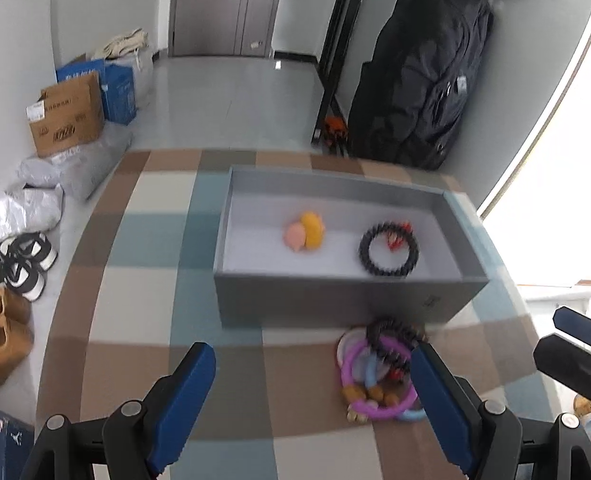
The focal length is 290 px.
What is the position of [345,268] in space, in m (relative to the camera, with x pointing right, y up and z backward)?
(0.041, -0.023, -0.238)

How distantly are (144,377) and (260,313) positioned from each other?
0.088 m

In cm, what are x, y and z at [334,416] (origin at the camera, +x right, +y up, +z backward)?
(2.3, -10.9, -15.7)

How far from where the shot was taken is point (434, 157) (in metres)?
0.489

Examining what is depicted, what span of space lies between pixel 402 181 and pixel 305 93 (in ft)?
5.015

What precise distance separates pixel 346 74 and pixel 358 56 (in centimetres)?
18.6

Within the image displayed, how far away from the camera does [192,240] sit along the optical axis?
0.769 ft

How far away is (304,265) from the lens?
0.767ft

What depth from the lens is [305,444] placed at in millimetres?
143

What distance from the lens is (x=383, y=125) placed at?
20.48 inches

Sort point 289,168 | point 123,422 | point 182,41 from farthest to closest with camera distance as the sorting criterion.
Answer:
point 182,41 > point 289,168 > point 123,422

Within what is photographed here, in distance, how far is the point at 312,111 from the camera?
1.450 metres

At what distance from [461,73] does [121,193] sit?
52.8 centimetres

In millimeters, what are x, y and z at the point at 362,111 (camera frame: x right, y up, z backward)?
(140, 282, -583)

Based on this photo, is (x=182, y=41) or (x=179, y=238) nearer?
(x=179, y=238)

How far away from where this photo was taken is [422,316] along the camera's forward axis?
0.197m

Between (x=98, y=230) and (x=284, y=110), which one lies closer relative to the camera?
(x=98, y=230)

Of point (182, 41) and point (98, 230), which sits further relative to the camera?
point (182, 41)

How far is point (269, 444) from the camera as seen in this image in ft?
0.459

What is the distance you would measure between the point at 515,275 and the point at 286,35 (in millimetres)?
2306

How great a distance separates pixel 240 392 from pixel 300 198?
149mm

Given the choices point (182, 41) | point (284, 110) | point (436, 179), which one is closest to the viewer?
point (436, 179)

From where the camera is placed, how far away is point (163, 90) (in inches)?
56.81
